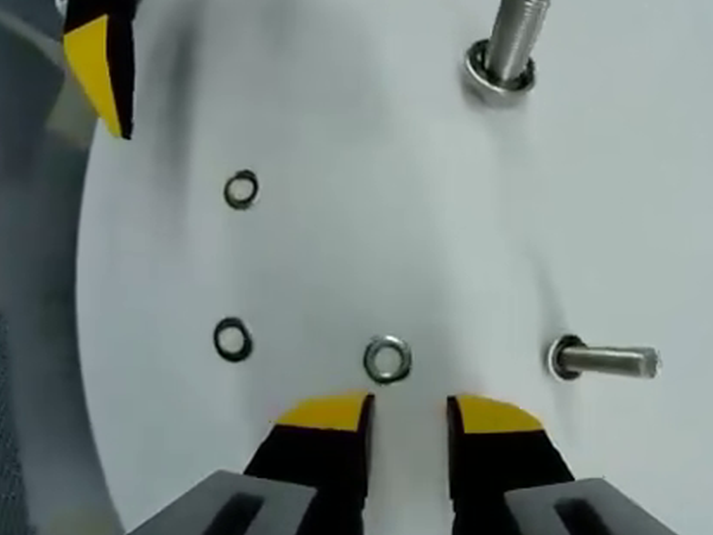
(1) Would a 3 centimeters slot accommodate the round metal washer at (384, 342) widthwise? Answer yes or no.
Solution: Yes
(2) Between the small washer at (233, 342) and the round metal washer at (384, 342), what's the distance? Report lengths in cm.
Solution: Just about 6.3 centimeters.
